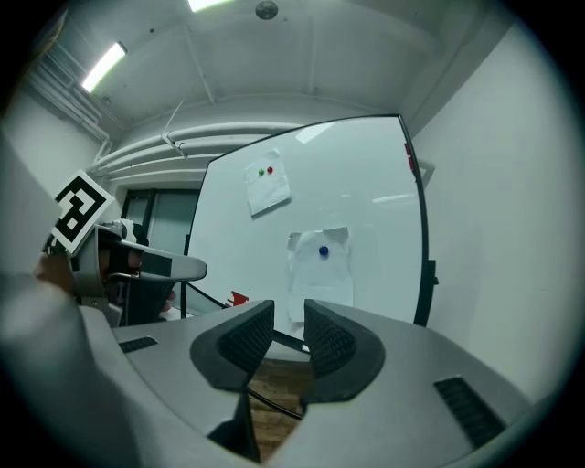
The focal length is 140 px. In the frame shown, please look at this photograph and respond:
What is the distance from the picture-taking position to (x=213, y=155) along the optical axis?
4.336ft

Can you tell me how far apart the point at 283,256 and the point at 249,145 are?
68.0cm

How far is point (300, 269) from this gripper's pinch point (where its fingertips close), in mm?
350

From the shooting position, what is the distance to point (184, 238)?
162.7cm

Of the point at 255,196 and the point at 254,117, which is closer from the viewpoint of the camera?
the point at 255,196

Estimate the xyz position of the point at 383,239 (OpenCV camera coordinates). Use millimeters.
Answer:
(266, 24, 360)

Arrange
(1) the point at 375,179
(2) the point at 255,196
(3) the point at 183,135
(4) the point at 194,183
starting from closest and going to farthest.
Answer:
(1) the point at 375,179 → (2) the point at 255,196 → (3) the point at 183,135 → (4) the point at 194,183

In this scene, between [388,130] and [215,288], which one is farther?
[215,288]

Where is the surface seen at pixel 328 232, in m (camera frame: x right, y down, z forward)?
(0.116, 0.003, 0.431)

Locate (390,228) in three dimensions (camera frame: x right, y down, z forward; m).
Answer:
(0.289, -0.008, 0.356)

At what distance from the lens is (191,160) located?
1371 mm

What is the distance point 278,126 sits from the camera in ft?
3.025

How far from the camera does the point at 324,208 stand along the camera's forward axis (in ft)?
1.492

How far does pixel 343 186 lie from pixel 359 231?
0.163m

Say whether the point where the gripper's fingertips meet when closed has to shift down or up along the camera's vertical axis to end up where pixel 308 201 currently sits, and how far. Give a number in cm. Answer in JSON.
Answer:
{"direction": "up", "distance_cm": 16.2}

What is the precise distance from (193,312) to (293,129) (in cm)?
231.4

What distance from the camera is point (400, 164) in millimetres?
369

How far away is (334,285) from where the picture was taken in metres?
0.391

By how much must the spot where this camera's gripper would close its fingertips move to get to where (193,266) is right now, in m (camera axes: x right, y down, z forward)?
(-0.108, -0.013, 0.032)

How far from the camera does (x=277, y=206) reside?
1.777 feet

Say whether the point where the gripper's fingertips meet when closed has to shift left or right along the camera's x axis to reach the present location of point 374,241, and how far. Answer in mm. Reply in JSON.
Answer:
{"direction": "right", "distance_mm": 248}

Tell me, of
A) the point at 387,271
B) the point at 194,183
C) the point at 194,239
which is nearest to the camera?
the point at 387,271

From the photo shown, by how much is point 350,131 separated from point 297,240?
19.52 inches

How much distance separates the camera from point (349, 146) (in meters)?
0.459

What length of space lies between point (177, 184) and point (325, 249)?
85.36 inches

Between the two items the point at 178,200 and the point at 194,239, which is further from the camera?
the point at 178,200

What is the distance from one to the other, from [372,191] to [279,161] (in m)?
0.414
